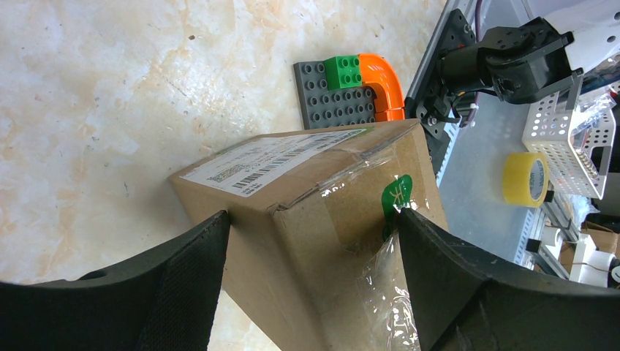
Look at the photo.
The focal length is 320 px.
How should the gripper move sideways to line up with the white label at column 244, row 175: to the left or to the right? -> Left
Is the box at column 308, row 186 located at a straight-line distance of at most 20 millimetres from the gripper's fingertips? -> No
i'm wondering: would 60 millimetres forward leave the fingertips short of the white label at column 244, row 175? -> No
